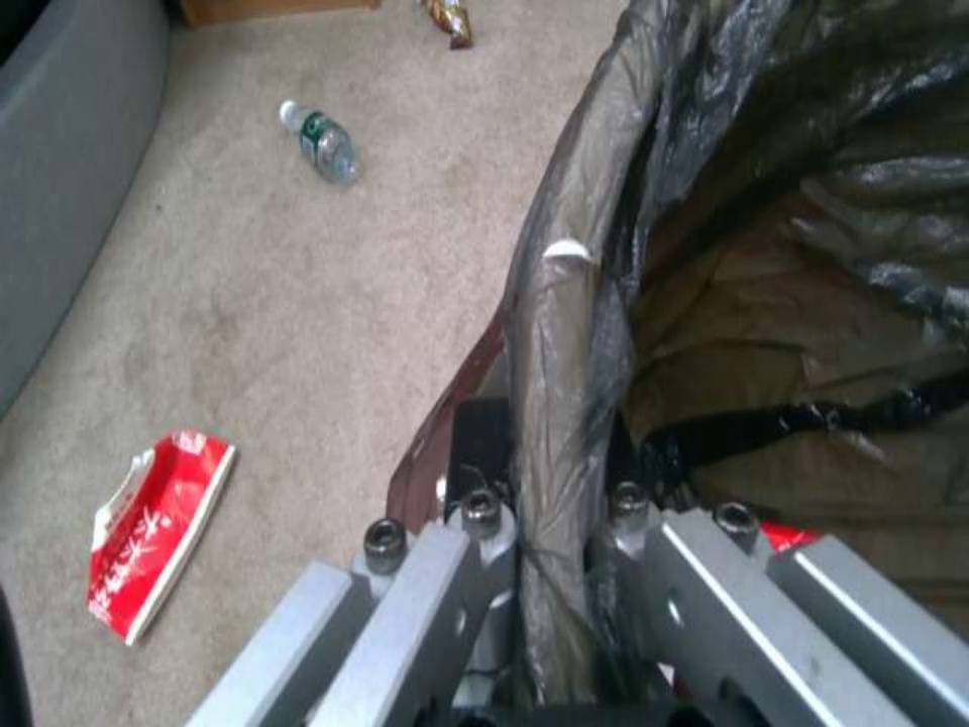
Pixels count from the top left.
Please check if the bottle's width goes beyond 27 millimetres.
Yes.

What's the real length of the bottle, longest dimension? (in millimeters)
153 millimetres.

Say the depth of the bottle. (in millimeters)
707 millimetres.

